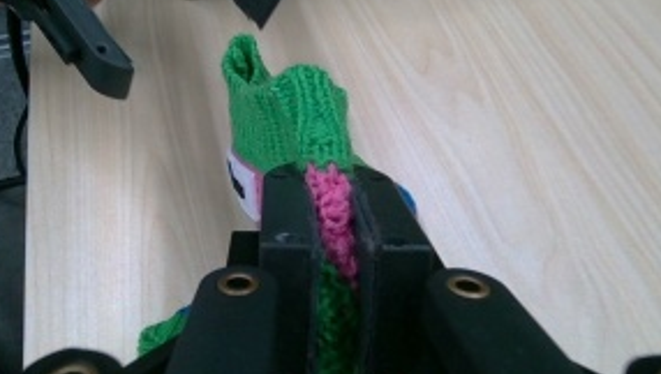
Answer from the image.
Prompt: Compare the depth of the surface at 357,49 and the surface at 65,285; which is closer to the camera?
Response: the surface at 65,285

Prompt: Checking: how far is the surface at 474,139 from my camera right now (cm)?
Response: approximately 28.5 cm

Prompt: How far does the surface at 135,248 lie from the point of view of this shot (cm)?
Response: approximately 24.2 cm

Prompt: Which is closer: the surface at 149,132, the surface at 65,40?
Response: the surface at 65,40

